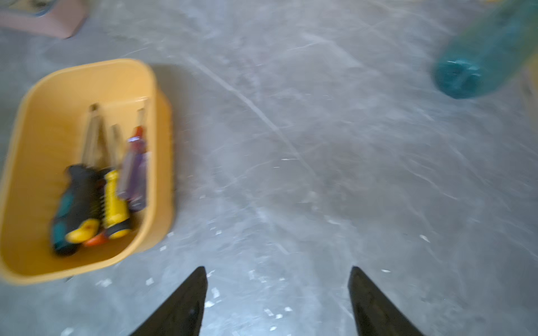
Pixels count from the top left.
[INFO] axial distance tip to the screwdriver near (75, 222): 11.1cm
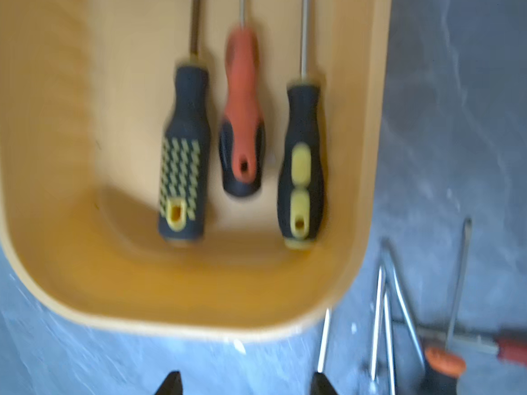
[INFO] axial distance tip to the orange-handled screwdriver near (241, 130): 10.3cm
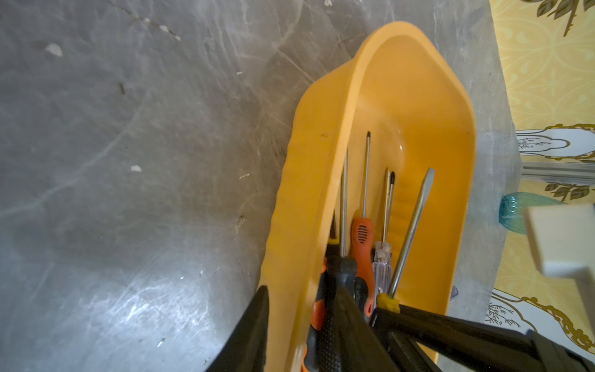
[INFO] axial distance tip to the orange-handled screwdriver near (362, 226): 8.8cm
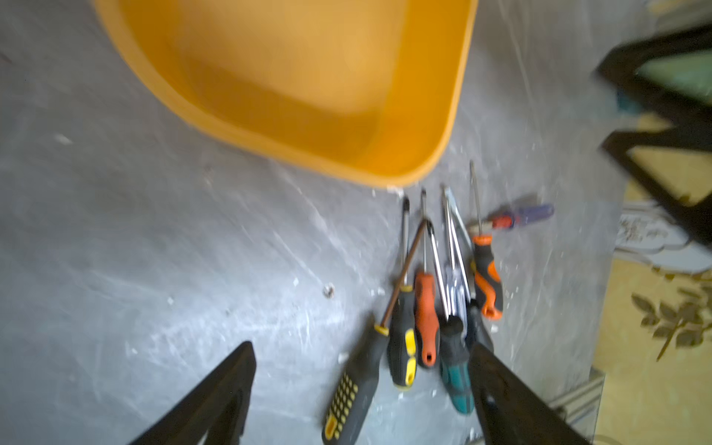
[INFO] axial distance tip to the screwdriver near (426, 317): 11.0cm
